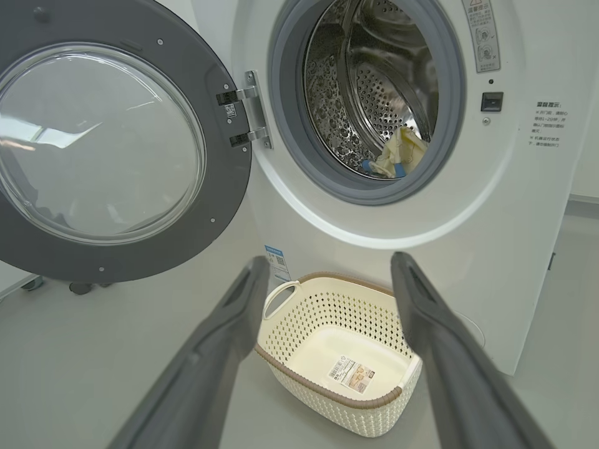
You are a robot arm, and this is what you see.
How far is it from the surface at (391, 158) over to the surface at (329, 324)?
Answer:
14.8 inches
Distance from the surface at (308, 124) to the surface at (96, 222)?
Answer:
15.0 inches
please estimate depth for the surface at (293, 182)
Answer:
23.9 inches
Under 40 inches from the camera, the surface at (150, 335)? Answer yes or no.
Answer:
yes
Please tell me the depth of the surface at (308, 124) as seen from the camera.
Answer:
22.4 inches
What is the depth value of the surface at (96, 222)?
Answer:
19.4 inches
Could you check which is nearer to the camera, the surface at (44, 371) or the surface at (391, 158)?
Answer:
the surface at (391, 158)
